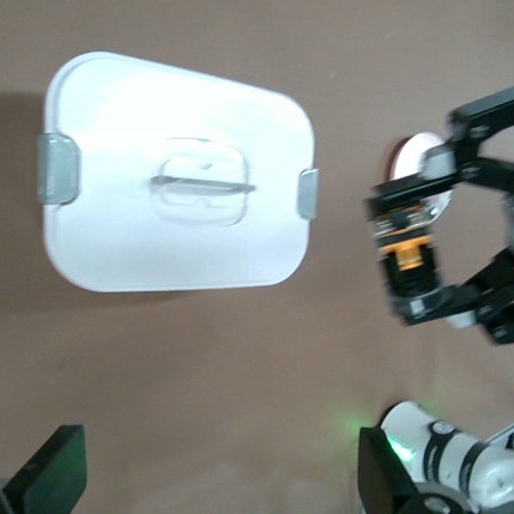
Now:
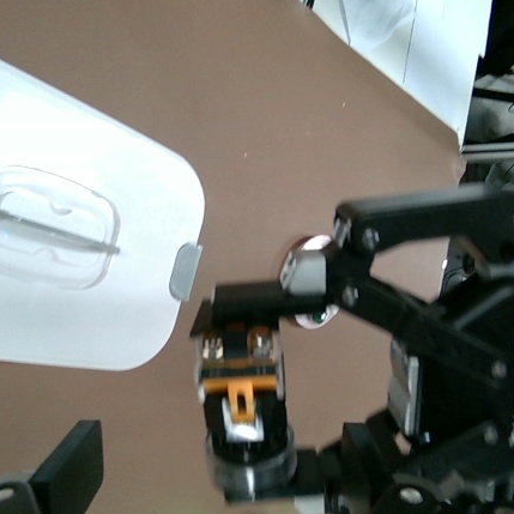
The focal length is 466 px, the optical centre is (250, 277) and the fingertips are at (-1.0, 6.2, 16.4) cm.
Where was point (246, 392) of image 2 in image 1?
[410, 250]
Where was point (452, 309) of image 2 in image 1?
out of view
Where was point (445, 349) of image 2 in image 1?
out of view
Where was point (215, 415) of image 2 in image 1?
[392, 267]
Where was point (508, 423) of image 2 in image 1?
out of view
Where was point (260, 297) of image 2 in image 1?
[409, 185]
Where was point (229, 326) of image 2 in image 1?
[391, 210]
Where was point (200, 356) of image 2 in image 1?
[377, 233]
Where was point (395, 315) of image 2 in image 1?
[502, 179]
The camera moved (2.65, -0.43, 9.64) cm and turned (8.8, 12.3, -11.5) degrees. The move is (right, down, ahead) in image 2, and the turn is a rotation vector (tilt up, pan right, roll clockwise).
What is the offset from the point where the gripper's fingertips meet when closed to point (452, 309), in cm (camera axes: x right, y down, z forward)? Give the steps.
In image 1: out of view, so can't triangulate
Estimated depth ≈ 17.1 cm
Right of the camera = (x - centre x) * depth / focal length = (452 - 250) * 17.1 / 466 = 7.4 cm
Down from the camera = (y - centre y) * depth / focal length = (309 - 277) * 17.1 / 466 = 1.2 cm
From the fingertips = (right, down, depth) - fingertips = (7.4, 1.2, 17.1) - (-1.0, 6.2, 16.4) = (8.4, -5.0, 0.7) cm
Is that point where the fingertips would close? no
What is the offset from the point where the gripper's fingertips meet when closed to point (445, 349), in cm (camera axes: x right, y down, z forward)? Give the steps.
In image 1: out of view, so can't triangulate
Estimated depth ≈ 16.5 cm
Right of the camera = (x - centre x) * depth / focal length = (445 - 250) * 16.5 / 466 = 6.9 cm
Down from the camera = (y - centre y) * depth / focal length = (349 - 277) * 16.5 / 466 = 2.5 cm
From the fingertips = (right, down, depth) - fingertips = (6.9, 2.5, 16.5) - (-1.0, 6.2, 16.4) = (7.9, -3.7, 0.1) cm
Is that point where the fingertips would close? no
